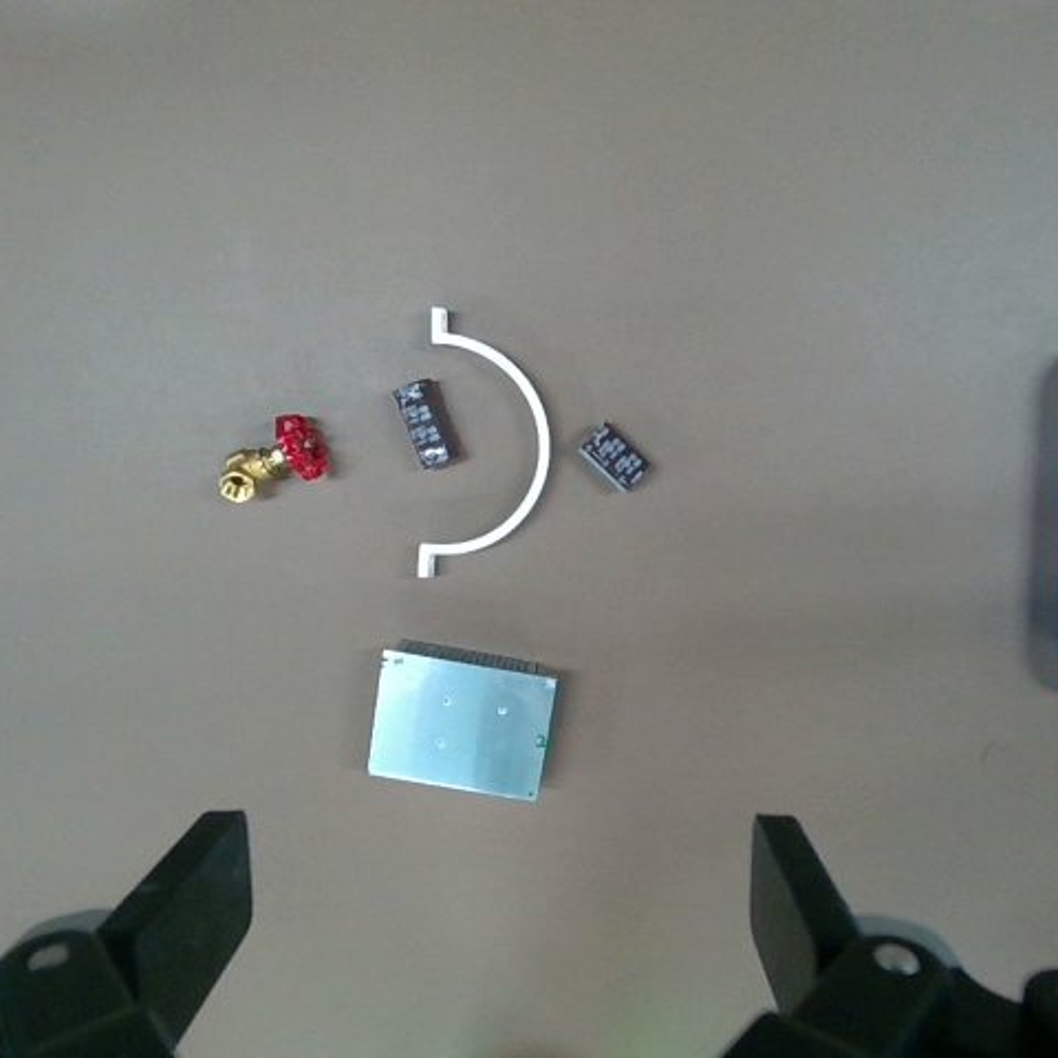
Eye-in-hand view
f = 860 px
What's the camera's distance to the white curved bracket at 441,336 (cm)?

From where the picture was taken, the white curved bracket at 441,336 is about 62.1 cm away.

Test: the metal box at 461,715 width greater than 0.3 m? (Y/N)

N

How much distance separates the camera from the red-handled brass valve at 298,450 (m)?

Seen from the camera, the red-handled brass valve at 298,450 lies at a depth of 0.607 m.

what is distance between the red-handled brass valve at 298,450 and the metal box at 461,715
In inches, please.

The 3D distance between the red-handled brass valve at 298,450 and the metal box at 461,715 comes to 8.9 in.

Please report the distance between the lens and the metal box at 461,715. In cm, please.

Looking through the camera, the metal box at 461,715 is about 63.7 cm away.

